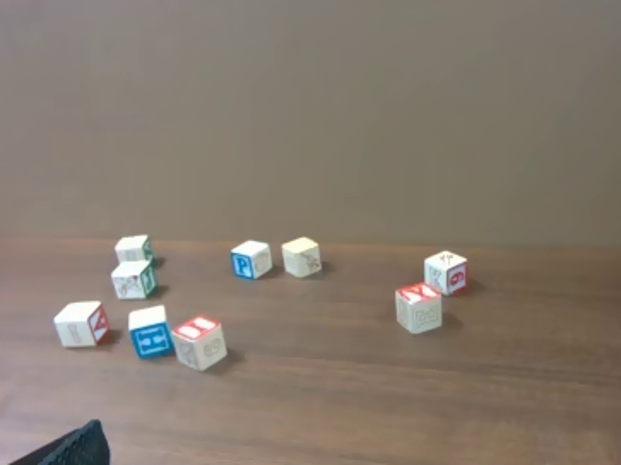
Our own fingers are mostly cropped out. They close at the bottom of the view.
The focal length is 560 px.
**Question:** how far left-right is the wooden cube located at (418,298) relative to the hand
Roughly is fine. Don't use digits.
**Answer:** three centimetres to the right

**Question:** Exercise: find the lateral displacement from the fingertips to the blue-marked cube located at (151,339). Roughly is fine. Don't use digits.
**Answer:** nineteen centimetres to the left

**Question:** What forward advance puts the fingertips level with the blue-marked cube located at (151,339)? Roughly is fine. Don't use digits.
**Answer:** thirty-two centimetres

**Question:** Does the TCP fall short of the wooden cube located at (418,298) after 20 centimetres along its heading?
**Answer:** yes

